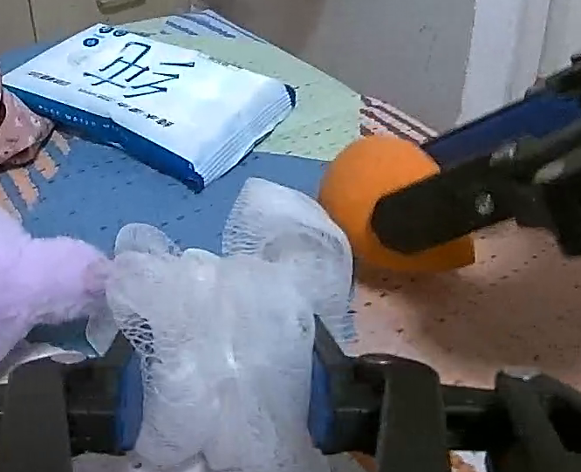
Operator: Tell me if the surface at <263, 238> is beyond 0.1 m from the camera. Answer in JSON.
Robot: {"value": true}
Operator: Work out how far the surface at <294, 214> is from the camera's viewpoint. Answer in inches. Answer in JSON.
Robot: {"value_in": 6.2}
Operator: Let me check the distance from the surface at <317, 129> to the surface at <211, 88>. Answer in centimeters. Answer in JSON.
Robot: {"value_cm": 5.2}
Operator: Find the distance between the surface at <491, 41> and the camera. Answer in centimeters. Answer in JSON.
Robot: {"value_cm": 76.3}
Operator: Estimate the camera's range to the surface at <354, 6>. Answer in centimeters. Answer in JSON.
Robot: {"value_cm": 88.7}
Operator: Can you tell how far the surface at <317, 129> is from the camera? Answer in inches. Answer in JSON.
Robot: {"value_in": 11.6}
